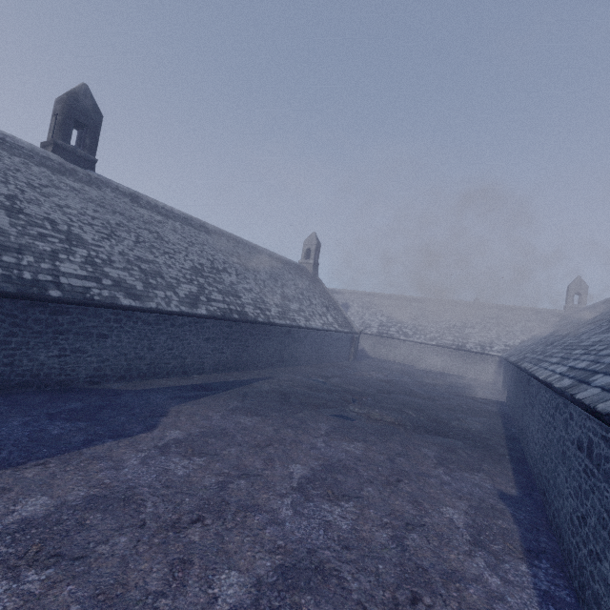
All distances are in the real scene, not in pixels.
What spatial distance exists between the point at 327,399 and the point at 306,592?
9.96 m

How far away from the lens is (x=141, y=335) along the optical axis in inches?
469

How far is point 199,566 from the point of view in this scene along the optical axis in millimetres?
4047

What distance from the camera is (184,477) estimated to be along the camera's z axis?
6.00 metres

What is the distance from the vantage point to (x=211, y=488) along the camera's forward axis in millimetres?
5797

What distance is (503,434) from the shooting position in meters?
12.8

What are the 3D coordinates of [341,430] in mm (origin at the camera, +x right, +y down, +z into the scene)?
(1219, 4164, 10133)

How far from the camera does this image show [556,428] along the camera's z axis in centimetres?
704

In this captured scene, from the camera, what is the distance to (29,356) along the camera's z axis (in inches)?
356

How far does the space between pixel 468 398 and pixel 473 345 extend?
16275 mm

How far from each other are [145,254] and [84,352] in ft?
18.4

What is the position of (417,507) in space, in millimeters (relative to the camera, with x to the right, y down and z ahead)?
(2327, 4174, 6285)

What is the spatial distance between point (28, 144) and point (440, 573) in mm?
19876

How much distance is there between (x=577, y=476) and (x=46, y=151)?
69.0 ft

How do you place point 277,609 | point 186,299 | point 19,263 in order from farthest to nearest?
point 186,299
point 19,263
point 277,609

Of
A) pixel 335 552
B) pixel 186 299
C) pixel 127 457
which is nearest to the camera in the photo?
pixel 335 552

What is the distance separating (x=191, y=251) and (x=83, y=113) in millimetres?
8027

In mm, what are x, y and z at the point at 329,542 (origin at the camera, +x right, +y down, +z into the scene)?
(388, 3798, 4871)

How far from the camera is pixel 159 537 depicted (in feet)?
14.5

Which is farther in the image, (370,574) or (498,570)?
(498,570)

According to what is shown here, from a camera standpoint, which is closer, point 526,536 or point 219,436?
point 526,536

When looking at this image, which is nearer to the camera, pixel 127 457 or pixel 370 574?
pixel 370 574

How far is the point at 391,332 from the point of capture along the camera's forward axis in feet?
127
